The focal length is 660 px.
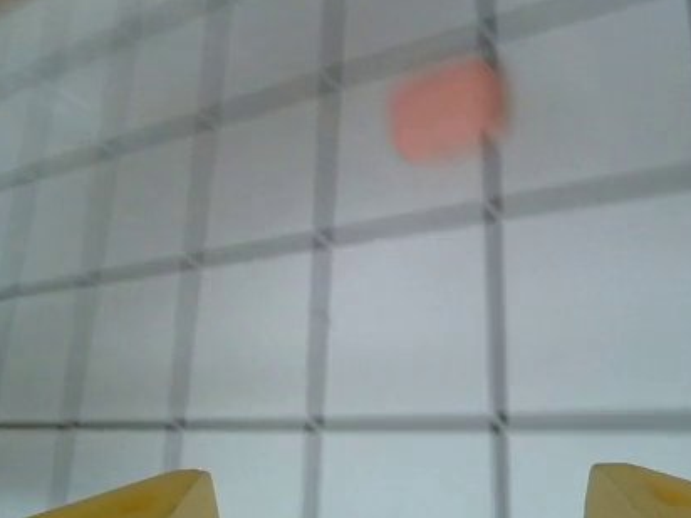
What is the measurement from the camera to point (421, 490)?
301 mm

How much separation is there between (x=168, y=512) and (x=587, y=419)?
0.750 feet

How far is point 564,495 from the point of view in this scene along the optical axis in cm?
26.6

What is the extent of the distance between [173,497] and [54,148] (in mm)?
528

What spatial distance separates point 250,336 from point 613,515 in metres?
0.314

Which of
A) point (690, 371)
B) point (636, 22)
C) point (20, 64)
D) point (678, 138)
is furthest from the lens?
point (20, 64)

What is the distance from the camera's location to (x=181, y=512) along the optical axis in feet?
0.268

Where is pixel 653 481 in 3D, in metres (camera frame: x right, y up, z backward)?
(0.038, -0.028, -0.079)

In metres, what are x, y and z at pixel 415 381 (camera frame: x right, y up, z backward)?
(0.034, -0.059, -0.317)

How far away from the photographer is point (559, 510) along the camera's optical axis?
26.5 centimetres

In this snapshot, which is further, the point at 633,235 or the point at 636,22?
the point at 636,22

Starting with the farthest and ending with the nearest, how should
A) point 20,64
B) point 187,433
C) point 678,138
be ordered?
point 20,64, point 187,433, point 678,138

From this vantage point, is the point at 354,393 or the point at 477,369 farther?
the point at 354,393

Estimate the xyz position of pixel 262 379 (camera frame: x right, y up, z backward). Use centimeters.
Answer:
(-4.5, -6.7, -36.9)

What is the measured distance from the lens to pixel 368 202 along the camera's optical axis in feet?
1.183

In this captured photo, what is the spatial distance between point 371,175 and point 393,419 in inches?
5.20

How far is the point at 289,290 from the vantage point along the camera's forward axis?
37.5cm

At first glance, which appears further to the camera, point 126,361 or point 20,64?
point 20,64

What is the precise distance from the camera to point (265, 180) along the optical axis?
40.8cm

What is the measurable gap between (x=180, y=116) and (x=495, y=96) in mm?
243

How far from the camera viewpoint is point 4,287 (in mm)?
535

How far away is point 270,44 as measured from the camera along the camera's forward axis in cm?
43.8

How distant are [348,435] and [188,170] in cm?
21.7
